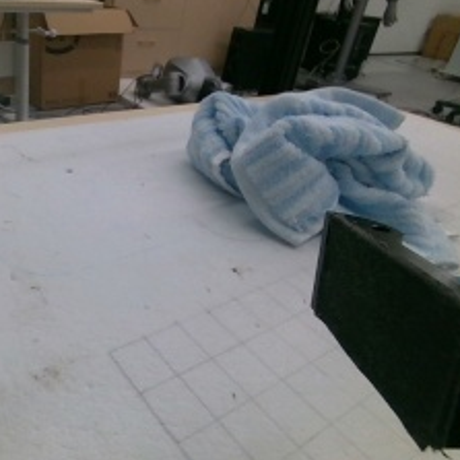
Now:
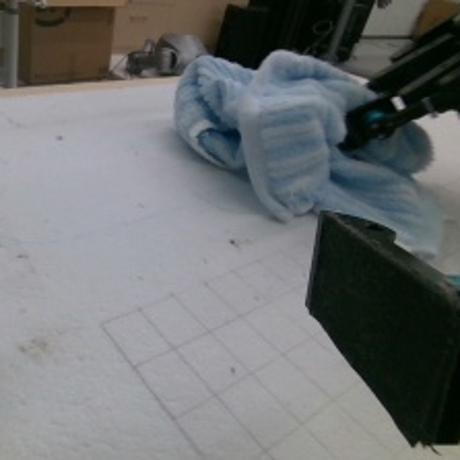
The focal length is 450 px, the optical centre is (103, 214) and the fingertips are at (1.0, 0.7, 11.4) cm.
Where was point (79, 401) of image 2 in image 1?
[88, 426]
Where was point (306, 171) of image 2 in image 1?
[308, 193]
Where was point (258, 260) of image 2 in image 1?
[260, 288]
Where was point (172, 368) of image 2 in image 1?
[176, 394]
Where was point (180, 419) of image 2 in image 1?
[183, 443]
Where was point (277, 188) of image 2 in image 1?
[280, 213]
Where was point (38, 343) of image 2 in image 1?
[49, 371]
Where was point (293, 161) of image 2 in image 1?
[295, 189]
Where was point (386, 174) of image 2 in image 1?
[394, 199]
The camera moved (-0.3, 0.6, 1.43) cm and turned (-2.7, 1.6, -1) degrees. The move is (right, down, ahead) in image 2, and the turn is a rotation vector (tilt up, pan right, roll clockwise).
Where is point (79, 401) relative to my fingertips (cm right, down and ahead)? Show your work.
Same point in image 1: (88, 426)
Lens distortion: small
Corrected for the turn = (88, 426) rotated by (2.7, -1.6, 1) degrees = (72, 401)
Disparity in x = 72 - 79 = -7 px, too small to triangulate
Depth by eye ~ 15.5 cm
Right of the camera = (x - centre x) * depth / focal length = (79 - 103) * 15.5 / 450 = -0.8 cm
Down from the camera = (y - centre y) * depth / focal length = (401 - 214) * 15.5 / 450 = 6.4 cm
Offset = (right, down, depth) - fingertips = (-0.8, 6.4, 15.5) - (1.0, 0.7, 11.4) = (-1.8, 5.7, 4.1) cm
If I closed now, would that point be between the fingertips? no
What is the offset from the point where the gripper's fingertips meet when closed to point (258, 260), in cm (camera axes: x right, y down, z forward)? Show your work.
Same point in image 1: (260, 288)
Lens distortion: small
Corrected for the turn = (260, 288) rotated by (2.7, -1.6, 1) degrees = (244, 268)
Disparity in x = 244 - 258 = -14 px
Pixels from centre = 244 - 103 = 141 px
Depth = (focal length * move right - pixels from centre * move ahead) / disparity = (450 * (-0.3) - 141 * 1.43) / (-14) = (-135 - 201.63) / (-14) = -336.63 / (-14) = 24.0 cm
Right of the camera = (x - centre x) * depth / focal length = (258 - 103) * 24.0 / 450 = 8.3 cm
Down from the camera = (y - centre y) * depth / focal length = (260 - 214) * 24.0 / 450 = 2.5 cm
Offset = (right, down, depth) - fingertips = (8.3, 2.5, 24.0) - (1.0, 0.7, 11.4) = (7.3, 1.8, 12.6) cm
If I closed now, would that point be between the fingertips? no
